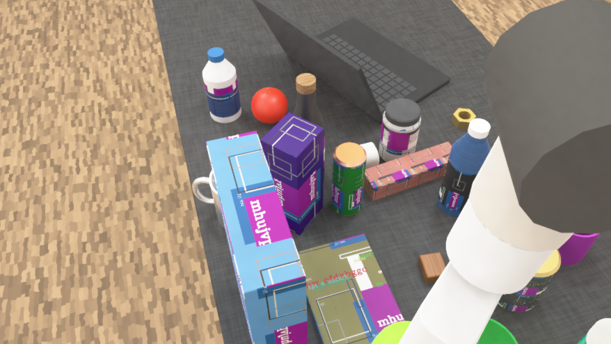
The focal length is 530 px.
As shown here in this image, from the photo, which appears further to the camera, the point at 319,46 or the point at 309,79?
the point at 319,46

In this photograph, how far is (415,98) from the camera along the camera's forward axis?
1.100 meters

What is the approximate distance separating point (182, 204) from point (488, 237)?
1877 millimetres

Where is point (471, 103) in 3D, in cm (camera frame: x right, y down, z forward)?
(34.5, -14.2, 110.5)

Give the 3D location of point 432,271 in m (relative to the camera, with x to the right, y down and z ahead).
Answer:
(0.197, 0.155, 0.825)

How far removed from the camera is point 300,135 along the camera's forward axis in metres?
0.777

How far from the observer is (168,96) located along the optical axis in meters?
2.503

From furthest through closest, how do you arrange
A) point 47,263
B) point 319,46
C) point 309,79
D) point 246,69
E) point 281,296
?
point 47,263
point 246,69
point 319,46
point 309,79
point 281,296

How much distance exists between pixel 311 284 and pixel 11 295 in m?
1.456

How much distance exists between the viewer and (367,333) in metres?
0.768

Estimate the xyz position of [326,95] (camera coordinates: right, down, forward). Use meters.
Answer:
(0.045, -0.163, 1.129)

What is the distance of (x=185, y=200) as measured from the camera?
209.2cm

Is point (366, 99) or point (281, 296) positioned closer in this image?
point (281, 296)

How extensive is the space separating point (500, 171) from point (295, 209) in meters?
0.584

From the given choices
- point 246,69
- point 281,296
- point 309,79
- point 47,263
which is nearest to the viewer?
point 281,296

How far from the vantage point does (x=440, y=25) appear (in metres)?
1.291

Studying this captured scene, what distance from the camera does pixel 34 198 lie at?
2114 millimetres

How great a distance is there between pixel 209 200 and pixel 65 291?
1.195 metres

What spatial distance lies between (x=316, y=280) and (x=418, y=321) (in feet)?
1.728

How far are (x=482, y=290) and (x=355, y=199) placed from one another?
56.1cm

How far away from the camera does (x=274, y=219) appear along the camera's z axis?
0.543 metres

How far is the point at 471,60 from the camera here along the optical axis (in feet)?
3.931

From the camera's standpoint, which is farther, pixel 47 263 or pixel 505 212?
pixel 47 263
